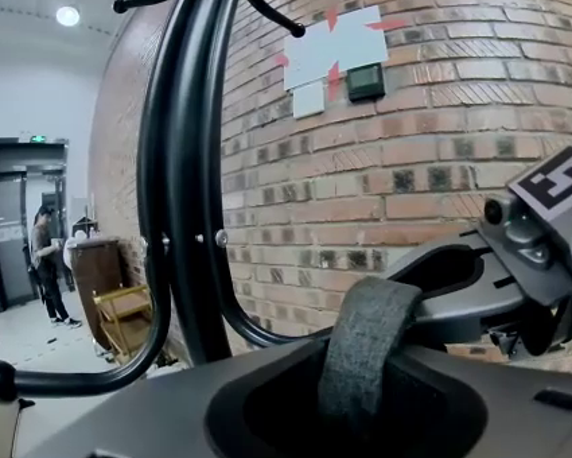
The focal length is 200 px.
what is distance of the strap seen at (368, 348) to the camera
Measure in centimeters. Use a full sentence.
Looking through the camera, the strap seen at (368, 348) is about 8 centimeters away.
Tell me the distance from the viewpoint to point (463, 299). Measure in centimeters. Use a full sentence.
From the lens, point (463, 299) is about 8 centimeters away.
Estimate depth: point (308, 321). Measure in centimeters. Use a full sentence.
Looking through the camera, point (308, 321) is about 55 centimeters away.
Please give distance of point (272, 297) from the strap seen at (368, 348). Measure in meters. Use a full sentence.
The 3D distance between point (272, 297) and the strap seen at (368, 348) comes to 0.58 meters.
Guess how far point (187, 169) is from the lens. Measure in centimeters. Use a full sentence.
In camera coordinates, point (187, 169) has a depth of 12 centimeters.
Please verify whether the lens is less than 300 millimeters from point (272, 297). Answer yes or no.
no
